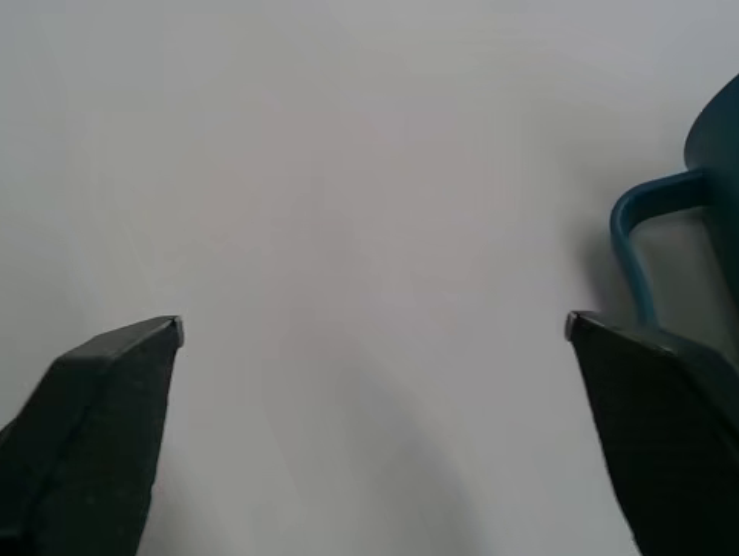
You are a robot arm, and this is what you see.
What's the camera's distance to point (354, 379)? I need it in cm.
16.5
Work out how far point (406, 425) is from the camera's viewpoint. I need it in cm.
16.0
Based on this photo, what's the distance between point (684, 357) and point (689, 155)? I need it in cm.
15.0
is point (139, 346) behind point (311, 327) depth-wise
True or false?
false
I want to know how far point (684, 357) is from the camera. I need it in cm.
7.1
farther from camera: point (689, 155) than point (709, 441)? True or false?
true
